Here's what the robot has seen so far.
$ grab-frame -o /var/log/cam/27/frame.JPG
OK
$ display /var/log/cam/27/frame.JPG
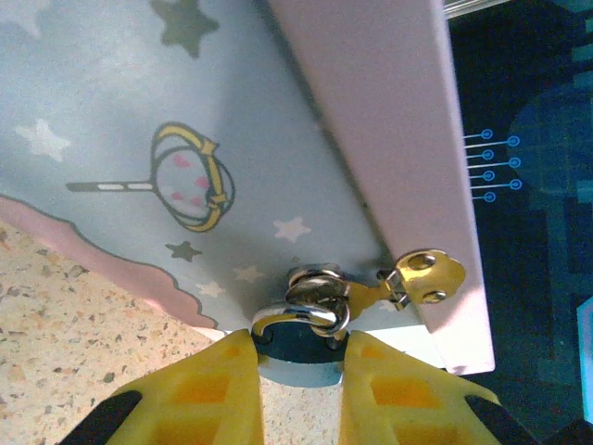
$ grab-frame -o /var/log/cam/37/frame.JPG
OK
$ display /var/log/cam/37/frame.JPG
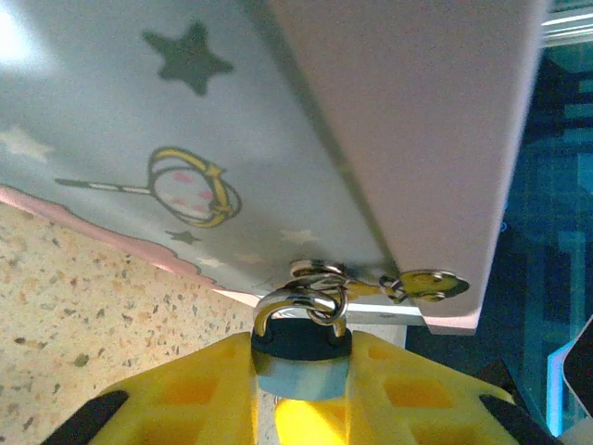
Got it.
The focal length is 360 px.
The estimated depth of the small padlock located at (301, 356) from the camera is 80 mm.
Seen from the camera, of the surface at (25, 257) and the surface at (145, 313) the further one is the surface at (145, 313).
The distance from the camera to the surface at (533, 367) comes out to 539 mm.
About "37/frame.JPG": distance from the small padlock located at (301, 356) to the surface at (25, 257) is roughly 66 mm
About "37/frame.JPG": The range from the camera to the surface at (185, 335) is 127 mm.
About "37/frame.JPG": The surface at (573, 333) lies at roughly 527 mm from the camera.
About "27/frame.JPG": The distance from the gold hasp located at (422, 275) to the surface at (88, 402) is 107 mm.
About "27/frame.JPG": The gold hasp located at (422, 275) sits 72 mm from the camera.
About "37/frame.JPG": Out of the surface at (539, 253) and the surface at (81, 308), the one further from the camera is the surface at (539, 253).
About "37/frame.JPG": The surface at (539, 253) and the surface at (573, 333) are 123 mm apart.
